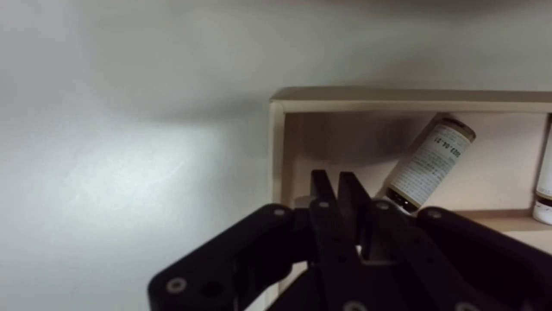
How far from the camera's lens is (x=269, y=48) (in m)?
0.194

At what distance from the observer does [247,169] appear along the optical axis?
0.682ft

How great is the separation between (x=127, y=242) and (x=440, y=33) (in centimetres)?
24.6

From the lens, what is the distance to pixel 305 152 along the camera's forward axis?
20.9 cm

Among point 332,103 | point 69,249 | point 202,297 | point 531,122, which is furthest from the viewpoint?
point 531,122

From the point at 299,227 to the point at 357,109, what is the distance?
0.092 meters

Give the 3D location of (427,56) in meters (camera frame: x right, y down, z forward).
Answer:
(0.098, -0.066, 0.207)

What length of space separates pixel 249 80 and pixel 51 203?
0.471 feet

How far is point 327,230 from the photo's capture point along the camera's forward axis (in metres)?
0.102

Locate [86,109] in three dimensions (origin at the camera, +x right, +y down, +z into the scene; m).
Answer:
(-0.113, -0.028, 0.188)

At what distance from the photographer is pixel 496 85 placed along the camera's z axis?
0.715ft

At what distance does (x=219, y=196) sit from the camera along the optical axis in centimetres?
20.9

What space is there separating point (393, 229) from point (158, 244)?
16.2 cm

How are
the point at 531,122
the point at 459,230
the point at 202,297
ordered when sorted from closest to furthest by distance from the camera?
1. the point at 202,297
2. the point at 459,230
3. the point at 531,122

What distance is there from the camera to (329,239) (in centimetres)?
9.8

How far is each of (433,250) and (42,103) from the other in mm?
212

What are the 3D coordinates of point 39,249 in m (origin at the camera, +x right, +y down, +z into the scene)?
(-0.151, 0.059, 0.201)

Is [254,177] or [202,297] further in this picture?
[254,177]

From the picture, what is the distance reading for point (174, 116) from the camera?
195mm

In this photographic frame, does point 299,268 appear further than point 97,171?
Yes

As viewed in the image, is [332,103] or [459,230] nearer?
[459,230]

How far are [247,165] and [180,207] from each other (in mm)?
52

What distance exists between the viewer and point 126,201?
0.662 ft
